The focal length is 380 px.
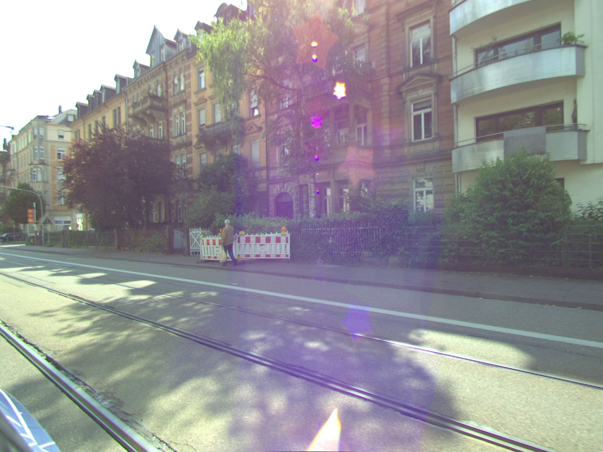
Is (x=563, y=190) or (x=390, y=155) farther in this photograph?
(x=390, y=155)

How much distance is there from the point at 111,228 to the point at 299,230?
20.8m

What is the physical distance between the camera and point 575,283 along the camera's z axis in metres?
8.24

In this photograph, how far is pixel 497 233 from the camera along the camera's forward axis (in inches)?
379

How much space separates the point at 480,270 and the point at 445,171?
763 cm

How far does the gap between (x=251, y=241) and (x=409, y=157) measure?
8.69m

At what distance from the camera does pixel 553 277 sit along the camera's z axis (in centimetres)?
903

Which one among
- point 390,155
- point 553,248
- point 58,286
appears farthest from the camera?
point 390,155

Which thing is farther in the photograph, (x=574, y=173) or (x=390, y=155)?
(x=390, y=155)

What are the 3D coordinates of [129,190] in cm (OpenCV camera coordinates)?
(-1131, -226, 2515)

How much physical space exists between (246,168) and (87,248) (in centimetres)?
1562

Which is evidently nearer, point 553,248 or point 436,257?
point 553,248

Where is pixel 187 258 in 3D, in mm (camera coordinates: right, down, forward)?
(-5743, 1599, 19209)

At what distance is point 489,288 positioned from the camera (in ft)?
26.2

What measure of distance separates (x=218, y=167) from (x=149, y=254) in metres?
7.08

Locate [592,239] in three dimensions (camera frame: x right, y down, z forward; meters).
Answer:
(6.92, 0.30, 8.69)

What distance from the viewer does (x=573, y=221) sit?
347 inches

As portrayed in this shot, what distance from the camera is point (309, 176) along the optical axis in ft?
58.4

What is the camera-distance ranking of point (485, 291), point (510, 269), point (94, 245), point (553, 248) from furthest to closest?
point (94, 245) > point (510, 269) > point (553, 248) > point (485, 291)

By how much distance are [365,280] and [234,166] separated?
57.4 ft

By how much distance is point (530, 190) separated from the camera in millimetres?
9377

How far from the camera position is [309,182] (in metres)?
17.9

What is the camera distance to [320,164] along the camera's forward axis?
16705mm
